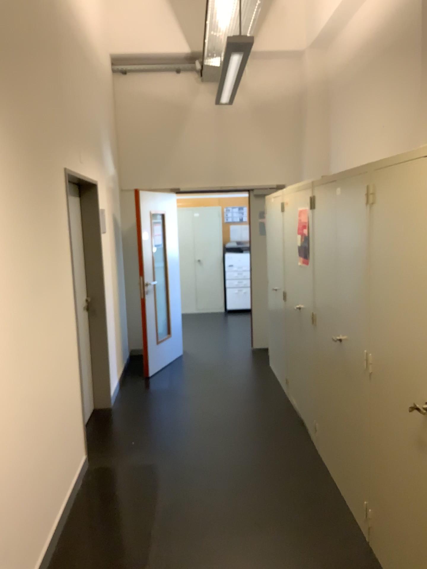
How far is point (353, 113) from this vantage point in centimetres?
461

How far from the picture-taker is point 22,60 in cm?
229

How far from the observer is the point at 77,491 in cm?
297

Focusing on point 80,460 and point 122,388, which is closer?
point 80,460

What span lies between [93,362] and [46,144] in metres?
2.14

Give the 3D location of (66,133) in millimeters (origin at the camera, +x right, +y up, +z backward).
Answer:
(-951, 946, -3107)

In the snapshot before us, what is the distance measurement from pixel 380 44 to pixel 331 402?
2881 millimetres

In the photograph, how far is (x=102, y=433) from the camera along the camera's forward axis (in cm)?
378

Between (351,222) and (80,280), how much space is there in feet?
7.47

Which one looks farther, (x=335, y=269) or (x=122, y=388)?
(x=122, y=388)

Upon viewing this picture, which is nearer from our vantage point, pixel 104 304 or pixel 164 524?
pixel 164 524

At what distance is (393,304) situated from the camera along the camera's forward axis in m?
1.97

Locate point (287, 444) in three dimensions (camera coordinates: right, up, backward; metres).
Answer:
(0.54, -1.22, -3.48)

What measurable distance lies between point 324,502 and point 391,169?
1.93 m

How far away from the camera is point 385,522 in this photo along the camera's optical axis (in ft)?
7.07

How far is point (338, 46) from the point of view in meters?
4.95

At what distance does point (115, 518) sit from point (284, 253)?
8.12ft

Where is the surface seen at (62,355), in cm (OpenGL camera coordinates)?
(-87, -45, -276)

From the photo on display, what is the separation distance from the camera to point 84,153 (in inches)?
144

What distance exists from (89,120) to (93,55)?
2.35 ft

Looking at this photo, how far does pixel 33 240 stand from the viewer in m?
2.33

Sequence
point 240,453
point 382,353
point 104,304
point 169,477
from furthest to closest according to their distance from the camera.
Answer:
point 104,304 → point 240,453 → point 169,477 → point 382,353

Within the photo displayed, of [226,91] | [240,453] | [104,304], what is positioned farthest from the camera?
[104,304]
